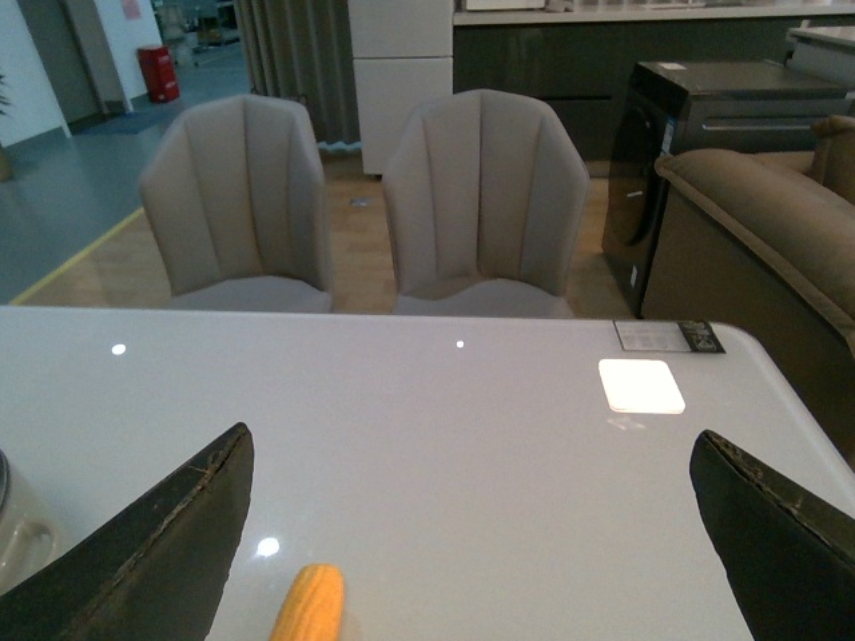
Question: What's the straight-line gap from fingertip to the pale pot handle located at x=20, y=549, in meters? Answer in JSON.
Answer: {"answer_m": 0.413}

